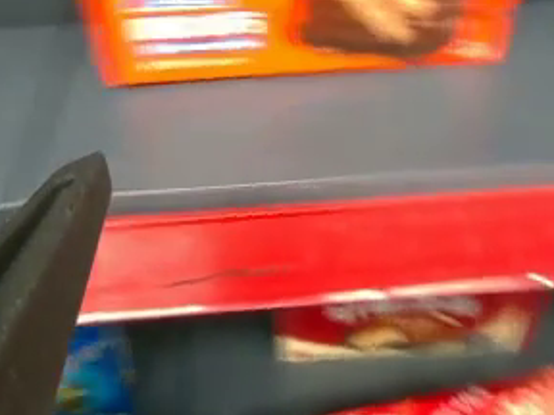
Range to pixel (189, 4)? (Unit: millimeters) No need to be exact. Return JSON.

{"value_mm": 258}

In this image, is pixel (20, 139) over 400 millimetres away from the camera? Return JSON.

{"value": false}

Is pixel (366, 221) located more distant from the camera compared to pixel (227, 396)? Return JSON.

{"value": false}

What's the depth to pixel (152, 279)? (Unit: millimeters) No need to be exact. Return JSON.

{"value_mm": 244}

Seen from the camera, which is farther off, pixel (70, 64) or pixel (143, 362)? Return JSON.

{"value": "pixel (143, 362)"}

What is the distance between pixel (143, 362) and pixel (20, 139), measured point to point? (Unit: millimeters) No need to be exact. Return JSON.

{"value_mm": 419}

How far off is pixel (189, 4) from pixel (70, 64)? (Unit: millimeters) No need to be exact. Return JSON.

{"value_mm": 77}

